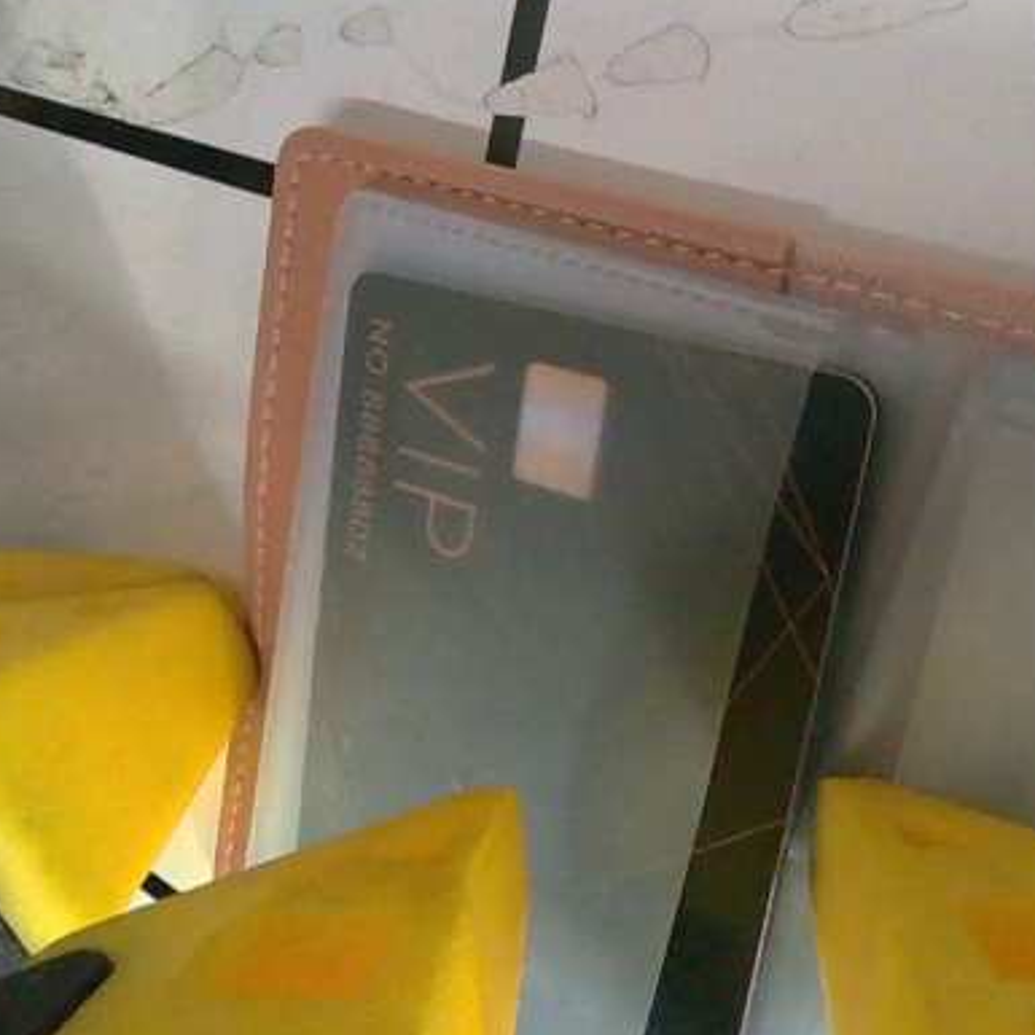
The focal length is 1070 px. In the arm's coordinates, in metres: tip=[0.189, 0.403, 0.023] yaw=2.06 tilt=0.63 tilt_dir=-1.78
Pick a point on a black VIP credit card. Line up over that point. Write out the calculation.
Black VIP credit card: at (595, 520)
Where the gripper would land: (678, 835)
Offset right in the image ≈ -0.007 m
Offset up in the image ≈ 0.027 m
Image right, in the arm's axes = (cos(yaw), sin(yaw)) = (cos(2.06), sin(2.06)) = (-0.470, 0.883)
Image up, in the arm's axes = (-sin(yaw), cos(yaw)) = (-0.883, -0.470)
Move = offset right × image right + offset up × image up = -0.007 × (-0.470, 0.883) + 0.027 × (-0.883, -0.470) = (-0.021, -0.019) m
New position = tip + move = (0.189, 0.403) + (-0.021, -0.019) = (0.168, 0.384) m
Length of the move = √((-0.021)² + (-0.019)²) = 0.028 m
Lined up before the move (within 0.02 m)? 0.028 ≥ 0.02, so no
